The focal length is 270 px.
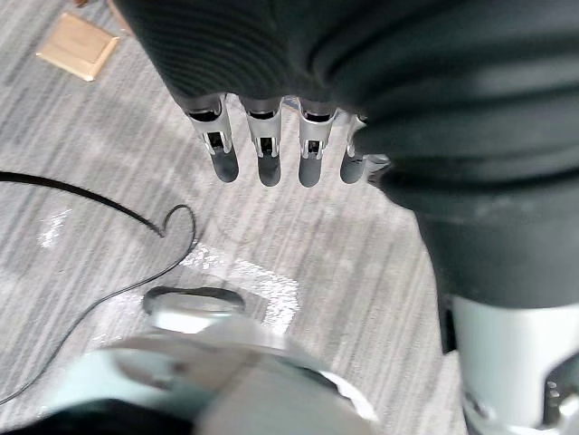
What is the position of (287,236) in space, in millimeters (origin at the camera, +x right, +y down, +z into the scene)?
(-23, 21, 584)

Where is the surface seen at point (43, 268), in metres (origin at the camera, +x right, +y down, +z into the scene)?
(-0.462, 0.077, 0.495)

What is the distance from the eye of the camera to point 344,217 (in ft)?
2.011

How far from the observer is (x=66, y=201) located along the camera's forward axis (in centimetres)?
50.8

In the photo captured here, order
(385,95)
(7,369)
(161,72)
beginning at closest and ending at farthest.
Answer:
(385,95) < (161,72) < (7,369)

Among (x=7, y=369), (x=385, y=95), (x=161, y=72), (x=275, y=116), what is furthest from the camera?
(x=7, y=369)

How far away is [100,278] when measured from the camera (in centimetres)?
51.1

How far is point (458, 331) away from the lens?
0.064 m

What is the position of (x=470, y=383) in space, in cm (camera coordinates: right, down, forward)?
(4.0, 3.7, 6.4)

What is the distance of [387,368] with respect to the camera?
24.07 inches

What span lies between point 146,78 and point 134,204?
0.256 meters

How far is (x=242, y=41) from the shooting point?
6.2 cm

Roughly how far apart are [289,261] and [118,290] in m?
0.332

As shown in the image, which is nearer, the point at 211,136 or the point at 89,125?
the point at 211,136

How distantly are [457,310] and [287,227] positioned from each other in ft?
1.728

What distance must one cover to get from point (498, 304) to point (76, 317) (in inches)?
25.54

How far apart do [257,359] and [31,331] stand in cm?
56.3

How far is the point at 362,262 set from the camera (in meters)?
0.615

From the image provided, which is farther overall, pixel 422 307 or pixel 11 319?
pixel 422 307

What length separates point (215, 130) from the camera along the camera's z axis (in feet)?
0.427

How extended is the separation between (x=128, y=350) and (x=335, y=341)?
496 millimetres

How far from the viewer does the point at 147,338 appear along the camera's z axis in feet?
0.582

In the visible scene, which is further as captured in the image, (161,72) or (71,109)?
(71,109)
